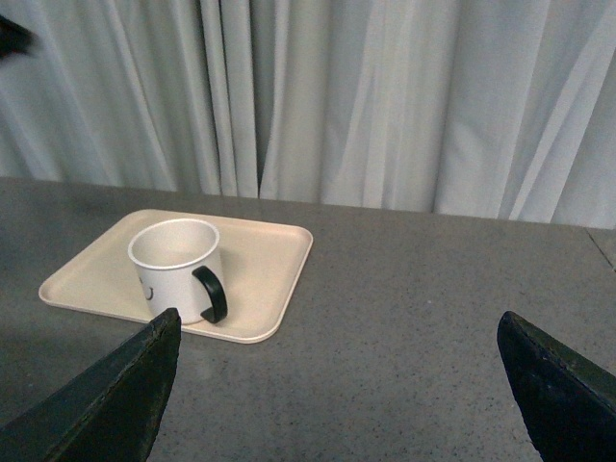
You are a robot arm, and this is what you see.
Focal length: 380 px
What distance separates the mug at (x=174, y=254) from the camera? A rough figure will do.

Approximately 46 centimetres.

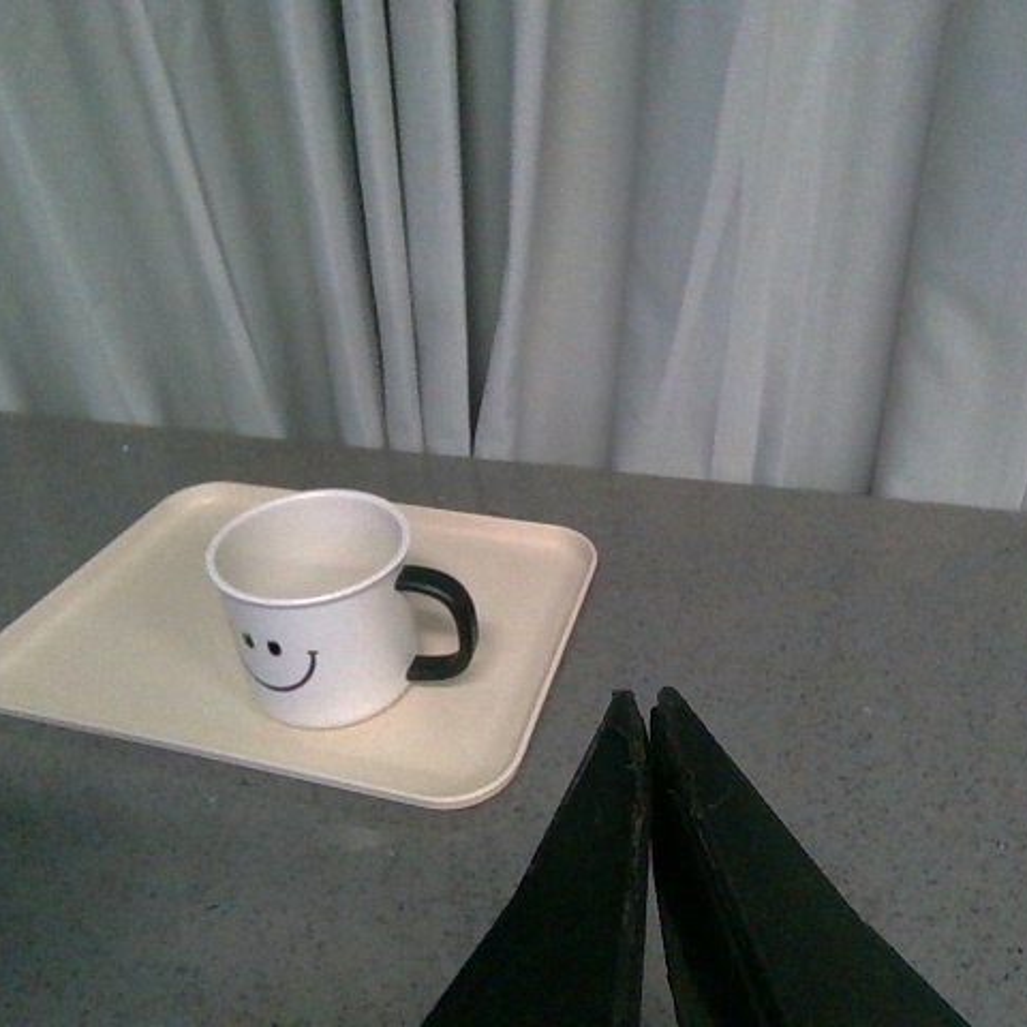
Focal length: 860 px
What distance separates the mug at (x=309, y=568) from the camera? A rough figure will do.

Approximately 45 centimetres.

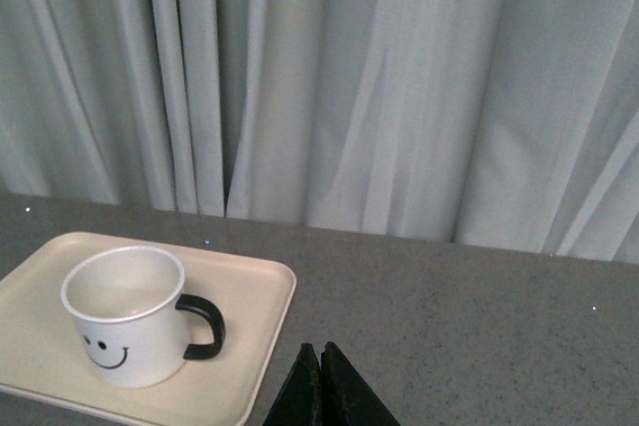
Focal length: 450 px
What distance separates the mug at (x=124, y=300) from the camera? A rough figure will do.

Approximately 40 centimetres.

